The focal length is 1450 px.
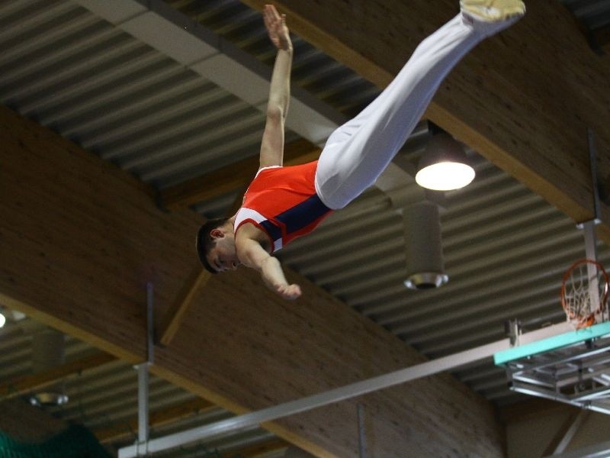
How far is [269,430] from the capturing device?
52.1 feet

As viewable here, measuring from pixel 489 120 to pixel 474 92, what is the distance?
237 millimetres

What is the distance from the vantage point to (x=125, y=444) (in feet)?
58.2

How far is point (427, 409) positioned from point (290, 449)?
1743 millimetres

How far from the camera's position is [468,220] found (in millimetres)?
14312

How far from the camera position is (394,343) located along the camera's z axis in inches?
637

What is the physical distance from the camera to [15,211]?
1219 cm

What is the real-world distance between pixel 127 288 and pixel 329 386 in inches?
112

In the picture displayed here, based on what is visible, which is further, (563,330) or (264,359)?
(264,359)

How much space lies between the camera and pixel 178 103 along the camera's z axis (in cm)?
1259

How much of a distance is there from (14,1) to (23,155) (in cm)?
156

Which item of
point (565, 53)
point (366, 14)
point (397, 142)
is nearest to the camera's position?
point (397, 142)

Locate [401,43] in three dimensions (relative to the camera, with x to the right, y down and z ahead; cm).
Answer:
(69, -133, 1035)

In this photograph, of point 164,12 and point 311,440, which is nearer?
point 164,12

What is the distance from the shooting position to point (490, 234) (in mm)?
14586

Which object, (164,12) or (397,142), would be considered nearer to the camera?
(397,142)

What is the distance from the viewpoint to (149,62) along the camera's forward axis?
12070 mm

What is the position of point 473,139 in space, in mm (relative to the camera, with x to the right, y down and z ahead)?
(1266, -671, 10844)

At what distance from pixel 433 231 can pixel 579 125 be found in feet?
5.05

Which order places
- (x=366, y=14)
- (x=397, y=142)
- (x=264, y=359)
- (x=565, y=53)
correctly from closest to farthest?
(x=397, y=142)
(x=366, y=14)
(x=565, y=53)
(x=264, y=359)

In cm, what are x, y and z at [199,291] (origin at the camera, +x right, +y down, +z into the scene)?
(-96, 56, 1309)

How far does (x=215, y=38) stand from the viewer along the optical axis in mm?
10922

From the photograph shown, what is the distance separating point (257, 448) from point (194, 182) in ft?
16.4
